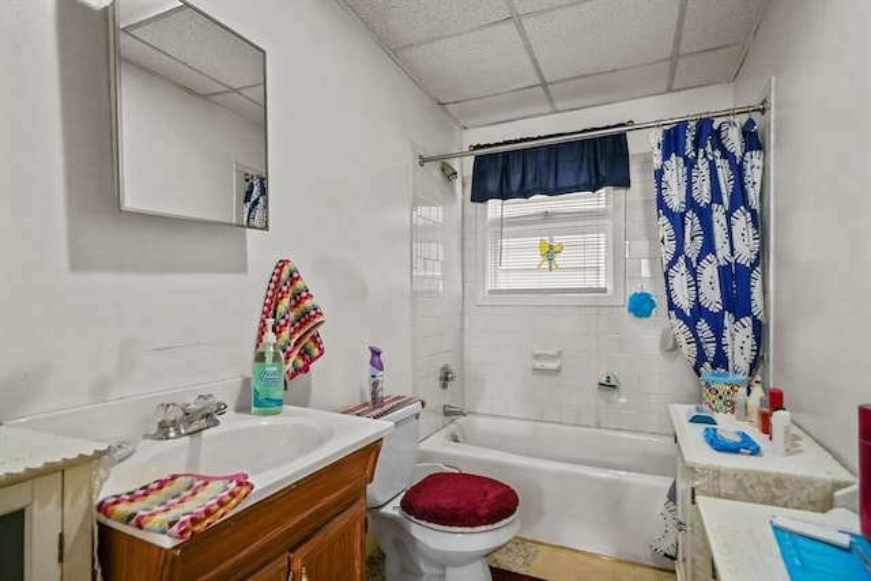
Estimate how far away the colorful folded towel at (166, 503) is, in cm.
72.3
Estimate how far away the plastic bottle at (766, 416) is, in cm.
152.7
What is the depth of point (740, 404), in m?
1.72
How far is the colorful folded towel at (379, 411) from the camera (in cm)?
180.2
